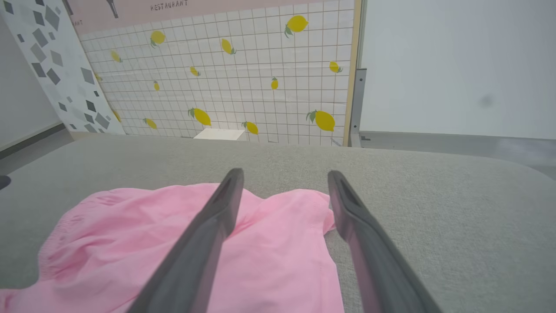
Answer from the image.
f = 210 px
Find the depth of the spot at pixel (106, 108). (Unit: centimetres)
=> The depth is 118.1 centimetres.
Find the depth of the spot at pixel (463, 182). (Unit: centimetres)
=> The depth is 29.9 centimetres.
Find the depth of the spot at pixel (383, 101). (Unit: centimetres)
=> The depth is 92.0 centimetres.
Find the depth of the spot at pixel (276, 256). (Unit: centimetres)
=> The depth is 17.9 centimetres.
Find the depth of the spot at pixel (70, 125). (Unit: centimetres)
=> The depth is 135.6 centimetres.
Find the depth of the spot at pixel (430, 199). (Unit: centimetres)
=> The depth is 27.2 centimetres.
